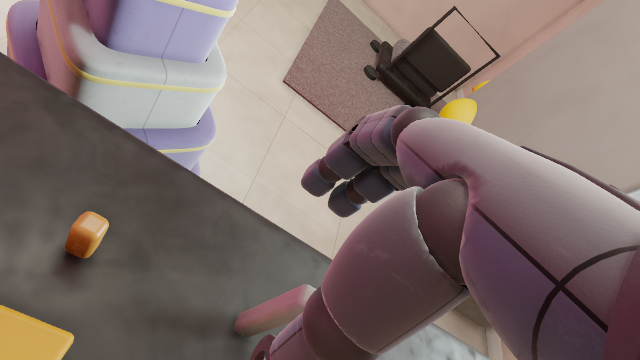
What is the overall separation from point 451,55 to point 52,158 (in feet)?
8.22

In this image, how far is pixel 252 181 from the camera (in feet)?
4.58

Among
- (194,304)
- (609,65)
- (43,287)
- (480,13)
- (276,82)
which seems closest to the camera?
(43,287)

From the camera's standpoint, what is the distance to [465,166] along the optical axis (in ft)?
0.24

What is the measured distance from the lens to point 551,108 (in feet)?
4.95

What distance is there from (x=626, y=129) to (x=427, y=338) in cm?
131.1

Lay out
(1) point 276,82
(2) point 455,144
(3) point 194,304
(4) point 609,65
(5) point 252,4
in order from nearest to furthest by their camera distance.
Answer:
(2) point 455,144, (3) point 194,304, (4) point 609,65, (1) point 276,82, (5) point 252,4

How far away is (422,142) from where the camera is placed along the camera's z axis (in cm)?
9.2

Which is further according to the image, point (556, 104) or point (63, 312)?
point (556, 104)

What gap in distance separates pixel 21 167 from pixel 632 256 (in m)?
0.26

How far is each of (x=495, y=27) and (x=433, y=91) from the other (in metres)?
1.21

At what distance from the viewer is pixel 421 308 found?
0.07m

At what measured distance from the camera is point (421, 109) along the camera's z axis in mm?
114

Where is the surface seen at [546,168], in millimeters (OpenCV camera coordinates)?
(42, -2, 64)

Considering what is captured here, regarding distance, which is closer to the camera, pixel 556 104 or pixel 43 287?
pixel 43 287

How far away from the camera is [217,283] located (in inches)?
9.26

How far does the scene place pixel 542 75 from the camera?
1.68 m

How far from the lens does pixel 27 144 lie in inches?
8.04

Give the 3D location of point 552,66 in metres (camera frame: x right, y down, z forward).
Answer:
(1.121, -0.547, 1.655)

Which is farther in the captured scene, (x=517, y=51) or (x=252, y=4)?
(x=517, y=51)

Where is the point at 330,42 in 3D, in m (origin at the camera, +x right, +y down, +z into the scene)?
(0.072, -0.948, 2.367)

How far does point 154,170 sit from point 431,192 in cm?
22.3

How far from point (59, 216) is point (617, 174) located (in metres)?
1.45
